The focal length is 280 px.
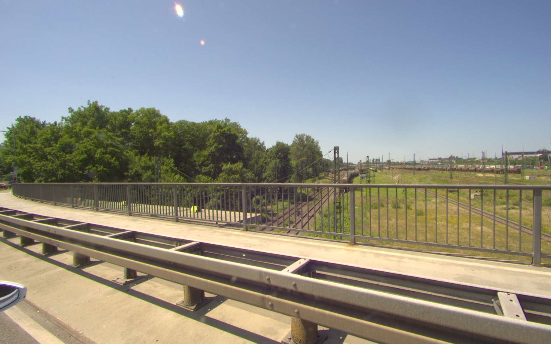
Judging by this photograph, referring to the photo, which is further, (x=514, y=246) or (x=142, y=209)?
(x=514, y=246)

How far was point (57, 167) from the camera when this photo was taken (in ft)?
121

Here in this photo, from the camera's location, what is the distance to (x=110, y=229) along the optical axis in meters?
6.87

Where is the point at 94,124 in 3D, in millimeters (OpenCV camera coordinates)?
(-37213, -10499, 57905)

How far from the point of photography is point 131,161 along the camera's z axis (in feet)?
157

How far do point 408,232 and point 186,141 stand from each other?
2185 inches

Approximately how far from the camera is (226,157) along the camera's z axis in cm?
6691

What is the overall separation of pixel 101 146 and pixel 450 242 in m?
55.0

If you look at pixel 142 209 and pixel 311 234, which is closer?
pixel 142 209

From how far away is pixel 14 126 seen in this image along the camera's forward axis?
184 ft

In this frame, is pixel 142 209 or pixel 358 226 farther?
pixel 358 226

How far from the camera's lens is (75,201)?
11.5 m

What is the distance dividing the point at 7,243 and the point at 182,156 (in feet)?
235

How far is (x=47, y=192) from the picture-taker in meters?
13.9

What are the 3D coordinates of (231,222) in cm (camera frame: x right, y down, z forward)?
(-98, 98, 628)

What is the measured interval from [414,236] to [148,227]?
37939 millimetres

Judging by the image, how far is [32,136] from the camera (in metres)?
43.3

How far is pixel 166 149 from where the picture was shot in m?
65.8

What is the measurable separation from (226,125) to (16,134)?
4056 cm

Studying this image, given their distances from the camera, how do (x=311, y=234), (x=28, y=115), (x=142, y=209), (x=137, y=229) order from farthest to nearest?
(x=28, y=115) → (x=311, y=234) → (x=142, y=209) → (x=137, y=229)

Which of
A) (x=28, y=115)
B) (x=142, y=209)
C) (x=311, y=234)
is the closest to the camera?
(x=142, y=209)

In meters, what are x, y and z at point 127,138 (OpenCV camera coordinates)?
(-32.53, -8.10, 61.64)

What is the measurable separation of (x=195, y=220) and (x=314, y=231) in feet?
113
